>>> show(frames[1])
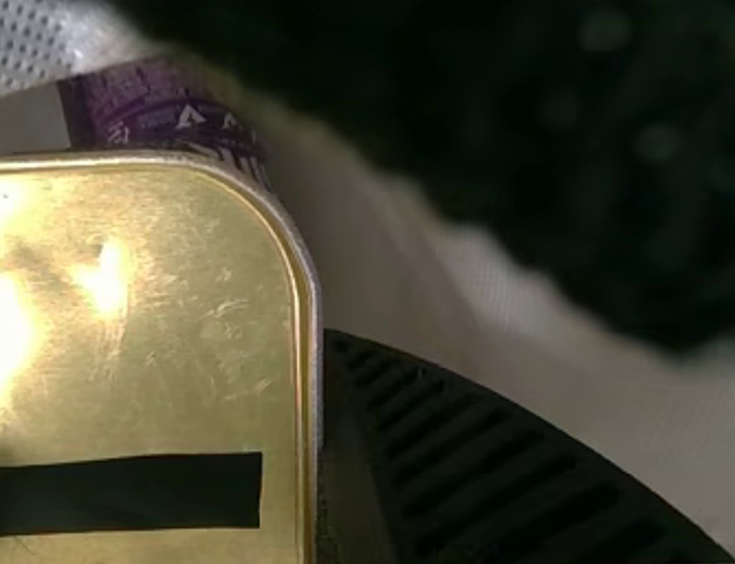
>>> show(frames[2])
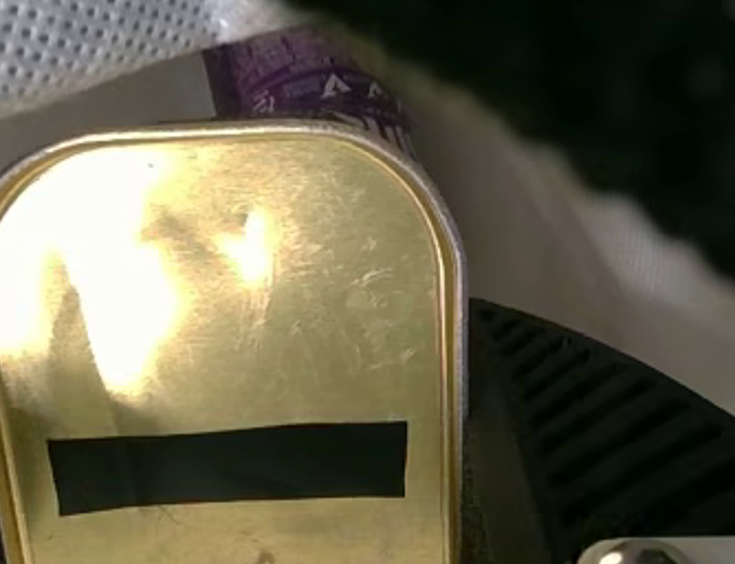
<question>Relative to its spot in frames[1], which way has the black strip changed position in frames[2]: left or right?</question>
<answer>right</answer>
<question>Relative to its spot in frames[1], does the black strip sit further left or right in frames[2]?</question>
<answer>right</answer>
